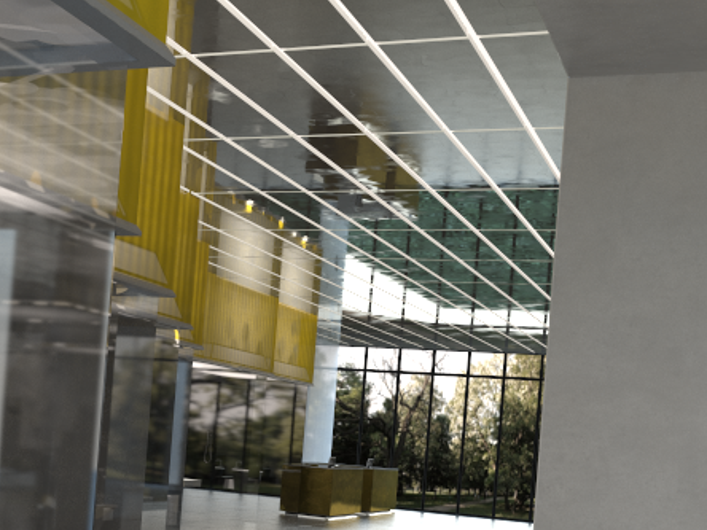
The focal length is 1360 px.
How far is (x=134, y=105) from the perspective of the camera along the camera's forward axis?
11.1 m

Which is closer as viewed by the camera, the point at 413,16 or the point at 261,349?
the point at 413,16

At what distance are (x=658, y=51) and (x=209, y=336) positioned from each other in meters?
21.0

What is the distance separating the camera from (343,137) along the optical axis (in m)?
17.0

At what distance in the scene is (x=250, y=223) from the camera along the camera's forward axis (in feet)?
78.4

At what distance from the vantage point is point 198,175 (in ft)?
64.5

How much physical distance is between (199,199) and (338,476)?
70.3ft

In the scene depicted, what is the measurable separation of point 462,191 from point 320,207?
2607mm

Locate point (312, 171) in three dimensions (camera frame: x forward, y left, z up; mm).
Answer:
(19076, 556, 1255)

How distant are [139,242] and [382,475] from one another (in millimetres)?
32950

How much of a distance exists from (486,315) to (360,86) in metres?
24.0

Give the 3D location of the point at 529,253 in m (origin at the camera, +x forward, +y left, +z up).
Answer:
(26.16, -2.98, 0.14)

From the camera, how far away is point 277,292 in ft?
114

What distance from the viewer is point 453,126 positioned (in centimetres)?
1629

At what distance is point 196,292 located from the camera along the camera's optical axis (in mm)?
26041

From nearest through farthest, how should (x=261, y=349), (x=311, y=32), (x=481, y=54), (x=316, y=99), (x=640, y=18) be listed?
(x=640, y=18) → (x=311, y=32) → (x=481, y=54) → (x=316, y=99) → (x=261, y=349)

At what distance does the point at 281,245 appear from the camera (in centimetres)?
2648

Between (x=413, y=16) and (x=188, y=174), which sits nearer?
(x=413, y=16)

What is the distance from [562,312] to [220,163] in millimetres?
7872

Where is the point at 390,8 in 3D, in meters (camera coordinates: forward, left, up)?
(12.04, -0.26, 2.09)

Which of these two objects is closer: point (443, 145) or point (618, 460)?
point (618, 460)

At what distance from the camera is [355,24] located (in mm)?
12666

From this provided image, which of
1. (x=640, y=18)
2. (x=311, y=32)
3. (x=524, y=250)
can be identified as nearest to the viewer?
(x=640, y=18)
